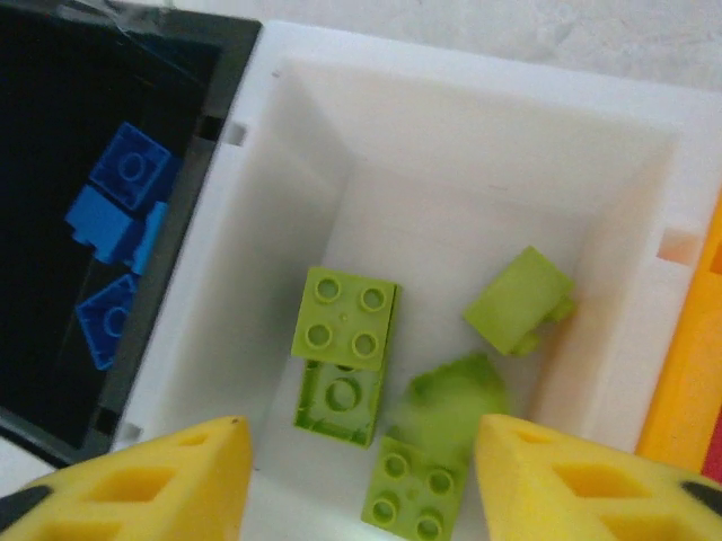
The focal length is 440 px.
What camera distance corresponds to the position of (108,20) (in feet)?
0.476

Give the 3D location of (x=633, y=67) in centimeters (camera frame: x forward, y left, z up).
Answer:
(17.3, -10.9, 8.1)

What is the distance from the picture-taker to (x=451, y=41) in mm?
194

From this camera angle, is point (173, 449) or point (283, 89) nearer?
point (173, 449)

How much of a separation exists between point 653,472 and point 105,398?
130mm

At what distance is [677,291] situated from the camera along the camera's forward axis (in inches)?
3.64

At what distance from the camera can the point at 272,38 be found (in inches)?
4.94

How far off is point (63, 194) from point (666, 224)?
0.222 metres

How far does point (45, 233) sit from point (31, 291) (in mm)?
26

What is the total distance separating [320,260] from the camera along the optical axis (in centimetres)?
19.2

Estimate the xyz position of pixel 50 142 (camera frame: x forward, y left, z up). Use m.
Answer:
(0.187, 0.130, 0.055)

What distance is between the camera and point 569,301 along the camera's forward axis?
0.478ft

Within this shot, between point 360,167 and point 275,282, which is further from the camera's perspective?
point 360,167

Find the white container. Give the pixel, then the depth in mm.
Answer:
[474,125], 125 mm

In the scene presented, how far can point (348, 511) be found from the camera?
0.584ft

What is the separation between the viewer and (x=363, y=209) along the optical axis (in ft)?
0.624

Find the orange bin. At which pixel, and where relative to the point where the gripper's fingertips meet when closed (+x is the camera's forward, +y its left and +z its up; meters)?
(688, 395), offset (-0.004, -0.066, 0.010)

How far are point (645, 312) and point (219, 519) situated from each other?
0.306 ft
